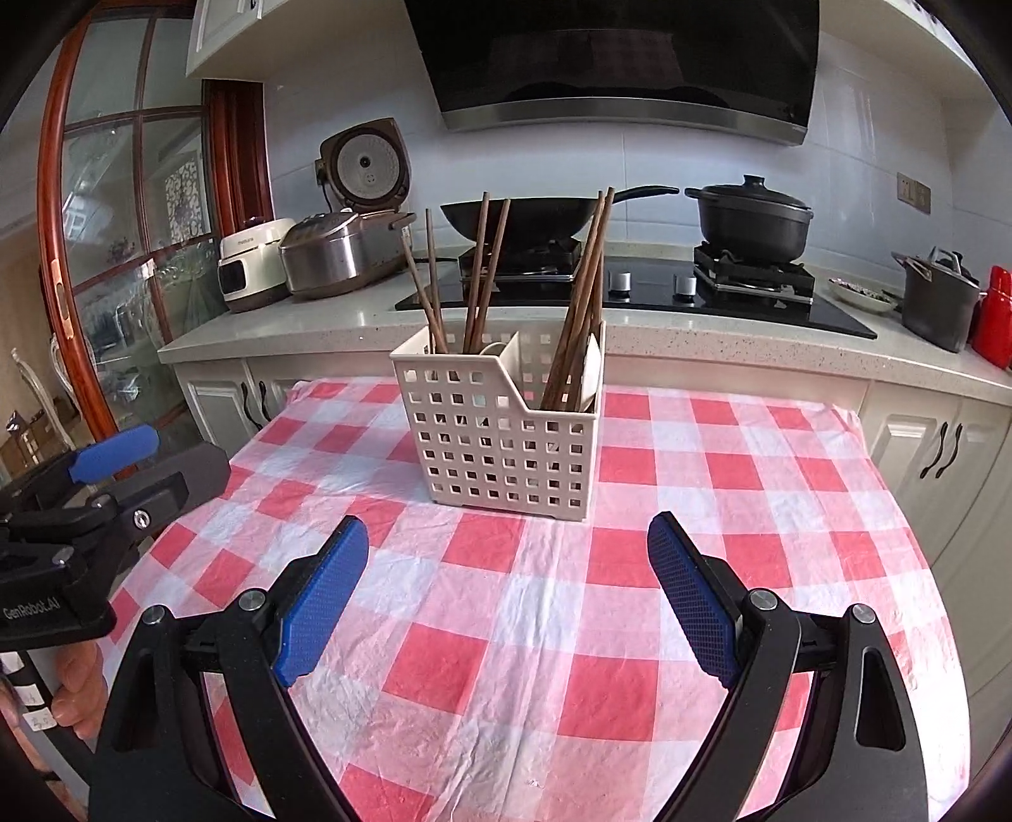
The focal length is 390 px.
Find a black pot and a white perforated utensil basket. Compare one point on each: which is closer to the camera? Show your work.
Black pot: at (750, 220), depth ~ 50.3 cm
White perforated utensil basket: at (486, 446), depth ~ 29.3 cm
Compare the depths: 29.3 < 50.3
Closer: white perforated utensil basket
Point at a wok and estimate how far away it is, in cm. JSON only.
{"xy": [536, 220], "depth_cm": 60.3}
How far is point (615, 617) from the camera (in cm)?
23.4
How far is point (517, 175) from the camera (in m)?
0.88
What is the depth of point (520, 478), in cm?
30.1
